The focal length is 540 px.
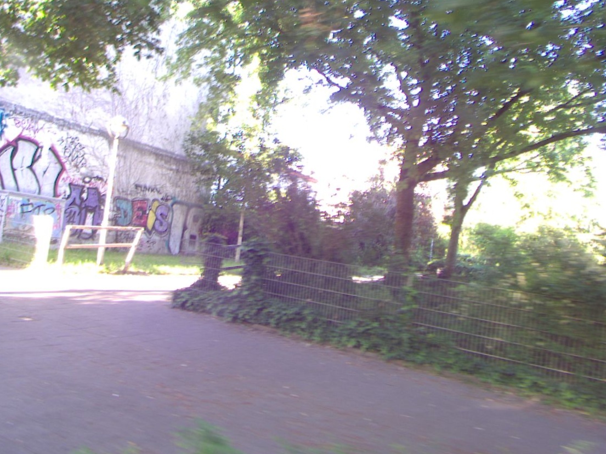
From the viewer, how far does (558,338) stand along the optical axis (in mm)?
6720

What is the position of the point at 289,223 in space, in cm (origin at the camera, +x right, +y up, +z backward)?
(-25, 7, -927)

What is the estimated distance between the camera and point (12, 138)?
601 inches

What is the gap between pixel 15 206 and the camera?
591 inches

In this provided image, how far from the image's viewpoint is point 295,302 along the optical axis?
897cm

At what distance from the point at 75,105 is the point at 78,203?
315 cm

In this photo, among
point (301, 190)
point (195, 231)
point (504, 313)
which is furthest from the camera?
point (195, 231)

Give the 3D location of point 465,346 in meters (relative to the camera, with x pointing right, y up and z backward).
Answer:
(2.15, -1.55, -7.51)

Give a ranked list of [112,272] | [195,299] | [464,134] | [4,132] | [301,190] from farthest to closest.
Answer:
[4,132] → [112,272] → [464,134] → [195,299] → [301,190]

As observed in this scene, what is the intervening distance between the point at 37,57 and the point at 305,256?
5354 millimetres

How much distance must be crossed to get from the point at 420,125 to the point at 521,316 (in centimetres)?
556

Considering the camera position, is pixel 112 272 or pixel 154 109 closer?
pixel 112 272

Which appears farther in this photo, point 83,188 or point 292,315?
point 83,188

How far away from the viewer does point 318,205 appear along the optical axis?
9.11 m

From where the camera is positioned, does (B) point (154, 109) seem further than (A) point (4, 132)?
Yes

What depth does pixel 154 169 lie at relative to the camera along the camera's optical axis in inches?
809

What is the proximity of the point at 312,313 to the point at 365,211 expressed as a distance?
1.92 metres

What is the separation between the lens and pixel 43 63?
9.61 m

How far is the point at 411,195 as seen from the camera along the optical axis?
49.0ft

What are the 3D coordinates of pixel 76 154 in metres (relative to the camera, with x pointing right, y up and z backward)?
(-7.53, 2.31, -17.34)

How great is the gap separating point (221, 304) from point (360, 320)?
2.37 metres

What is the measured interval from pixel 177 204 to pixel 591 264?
17.6 metres

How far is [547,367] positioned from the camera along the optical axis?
7.04m
